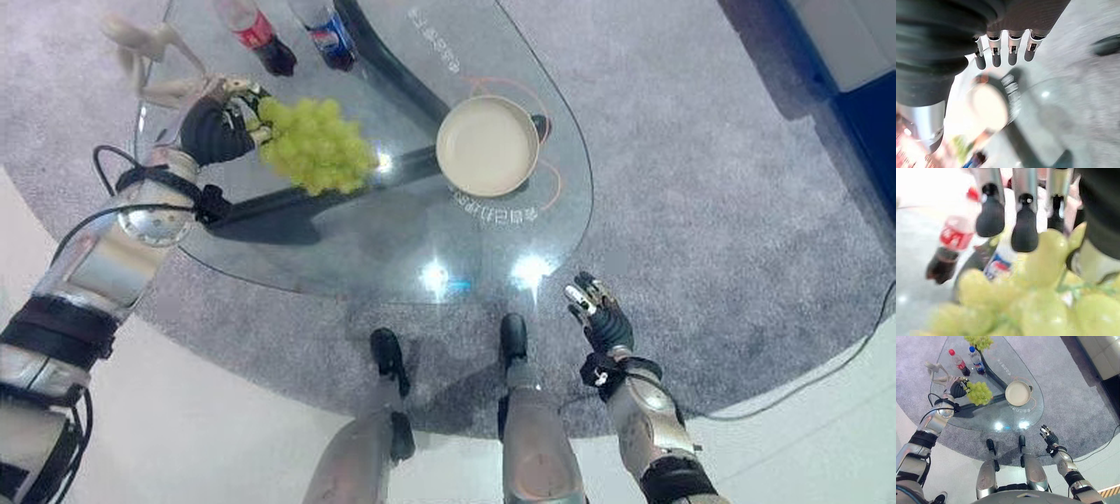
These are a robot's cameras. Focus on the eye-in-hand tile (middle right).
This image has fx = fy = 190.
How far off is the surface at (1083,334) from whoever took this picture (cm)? 9.0
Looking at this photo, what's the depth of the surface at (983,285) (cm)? 12.7
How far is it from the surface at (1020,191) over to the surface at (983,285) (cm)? 6.5
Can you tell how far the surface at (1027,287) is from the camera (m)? 0.115
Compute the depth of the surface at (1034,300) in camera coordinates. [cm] 10.0
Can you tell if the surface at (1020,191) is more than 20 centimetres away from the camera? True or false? false
